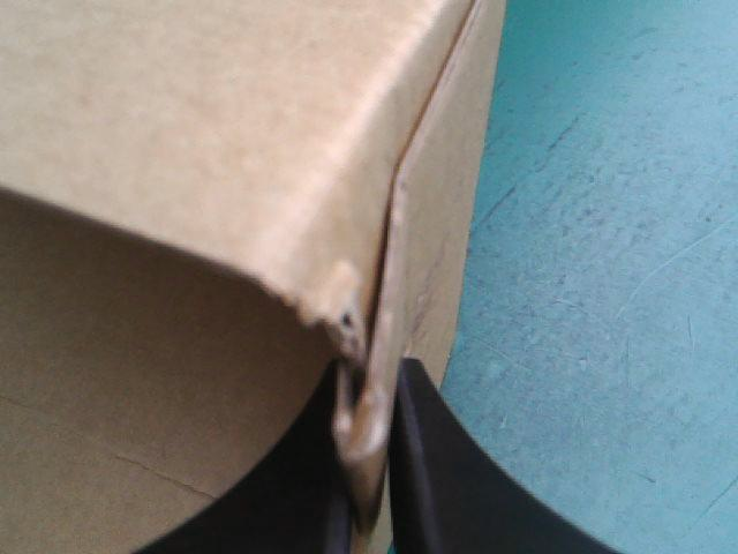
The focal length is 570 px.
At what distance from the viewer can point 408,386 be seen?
0.342 ft

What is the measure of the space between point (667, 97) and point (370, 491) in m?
0.286

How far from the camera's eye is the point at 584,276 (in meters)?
0.260

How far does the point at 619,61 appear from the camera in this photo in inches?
12.33

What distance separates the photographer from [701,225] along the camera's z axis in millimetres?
264

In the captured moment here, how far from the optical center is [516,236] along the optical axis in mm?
274

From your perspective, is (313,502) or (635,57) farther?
(635,57)

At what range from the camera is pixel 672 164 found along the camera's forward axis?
0.920ft

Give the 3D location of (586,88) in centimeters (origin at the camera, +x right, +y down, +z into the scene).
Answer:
(11.7, -8.7, 30.8)

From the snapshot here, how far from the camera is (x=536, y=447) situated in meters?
0.230

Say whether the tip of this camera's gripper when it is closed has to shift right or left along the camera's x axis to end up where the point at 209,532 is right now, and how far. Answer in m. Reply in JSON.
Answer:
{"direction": "left", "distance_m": 0.018}

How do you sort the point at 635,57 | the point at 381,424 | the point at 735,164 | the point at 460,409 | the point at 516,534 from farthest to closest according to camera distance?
the point at 635,57, the point at 735,164, the point at 460,409, the point at 381,424, the point at 516,534

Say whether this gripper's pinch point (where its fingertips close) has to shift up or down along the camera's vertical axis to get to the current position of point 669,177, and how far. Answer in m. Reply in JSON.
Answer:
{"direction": "up", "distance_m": 0.067}

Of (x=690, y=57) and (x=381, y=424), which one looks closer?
(x=381, y=424)

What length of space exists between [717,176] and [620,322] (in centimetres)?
9.2

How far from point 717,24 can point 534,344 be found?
0.216 meters

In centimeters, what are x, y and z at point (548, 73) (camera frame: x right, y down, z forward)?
(10.0, -9.8, 31.6)

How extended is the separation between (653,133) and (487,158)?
0.272 feet

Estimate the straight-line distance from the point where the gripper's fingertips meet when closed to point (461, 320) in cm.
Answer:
14.2

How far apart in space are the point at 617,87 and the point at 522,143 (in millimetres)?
61

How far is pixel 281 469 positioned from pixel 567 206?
23.3cm

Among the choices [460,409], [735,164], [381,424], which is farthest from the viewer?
[735,164]

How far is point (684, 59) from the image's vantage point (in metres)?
0.309

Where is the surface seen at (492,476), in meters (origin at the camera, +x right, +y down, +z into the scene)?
(0.017, 0.031, 0.078)

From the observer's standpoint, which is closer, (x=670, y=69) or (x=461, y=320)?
(x=461, y=320)

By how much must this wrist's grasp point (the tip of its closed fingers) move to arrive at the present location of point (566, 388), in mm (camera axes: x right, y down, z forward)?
(82, 25, 116)

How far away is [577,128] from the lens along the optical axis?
0.297m
